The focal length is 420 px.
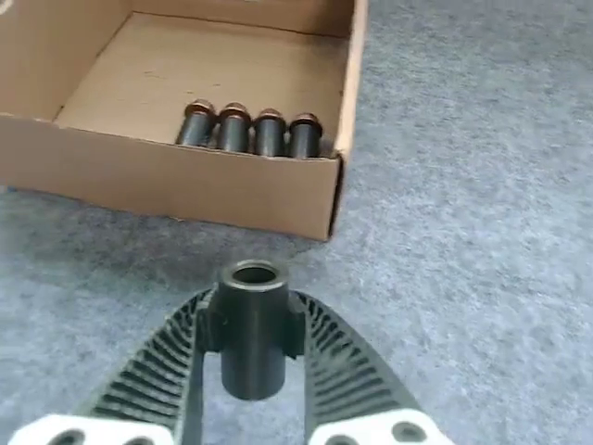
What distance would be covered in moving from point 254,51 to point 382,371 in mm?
265

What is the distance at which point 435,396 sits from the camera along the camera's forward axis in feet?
0.564

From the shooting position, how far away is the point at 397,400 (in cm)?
8.3

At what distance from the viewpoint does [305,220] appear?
20.0 centimetres

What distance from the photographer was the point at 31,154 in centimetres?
19.6

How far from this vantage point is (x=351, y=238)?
0.215 m

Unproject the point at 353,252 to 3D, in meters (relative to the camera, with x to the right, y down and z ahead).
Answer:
(0.032, 0.019, 0.210)

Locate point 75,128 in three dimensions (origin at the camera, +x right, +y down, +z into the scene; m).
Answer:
(-0.088, -0.035, 0.173)

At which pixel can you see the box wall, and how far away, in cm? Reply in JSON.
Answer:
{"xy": [185, 185], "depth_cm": 19.0}

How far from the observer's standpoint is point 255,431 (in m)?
0.163

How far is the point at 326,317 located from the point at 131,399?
51mm

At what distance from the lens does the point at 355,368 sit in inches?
3.64

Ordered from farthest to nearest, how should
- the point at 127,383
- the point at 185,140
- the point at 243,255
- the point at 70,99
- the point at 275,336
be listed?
the point at 70,99, the point at 185,140, the point at 243,255, the point at 275,336, the point at 127,383

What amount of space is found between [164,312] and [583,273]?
0.200 m

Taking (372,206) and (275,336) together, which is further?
(372,206)

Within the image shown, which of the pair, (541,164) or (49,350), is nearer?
(49,350)

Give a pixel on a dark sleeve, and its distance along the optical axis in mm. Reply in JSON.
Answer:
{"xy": [252, 338], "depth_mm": 111}

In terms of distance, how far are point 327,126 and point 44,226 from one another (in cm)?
16.6

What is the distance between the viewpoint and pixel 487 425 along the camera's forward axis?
0.546 feet
